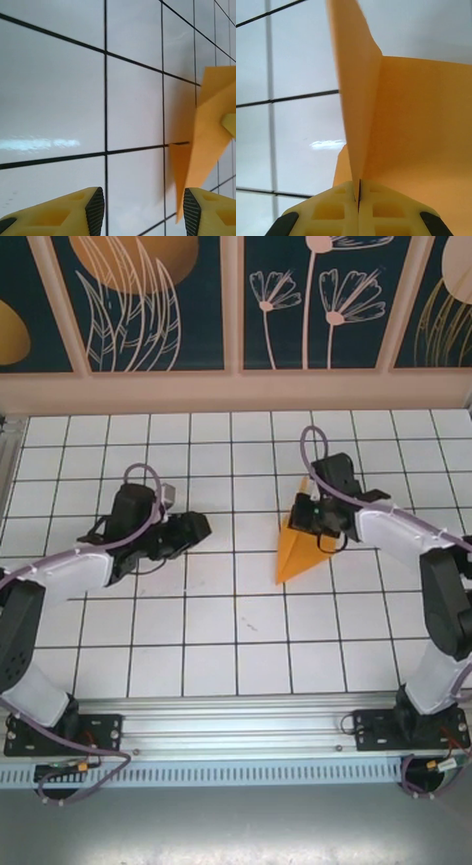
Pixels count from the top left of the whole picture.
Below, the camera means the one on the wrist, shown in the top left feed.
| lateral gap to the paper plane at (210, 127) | right: 84 millimeters |
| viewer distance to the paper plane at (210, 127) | 248 millimeters |
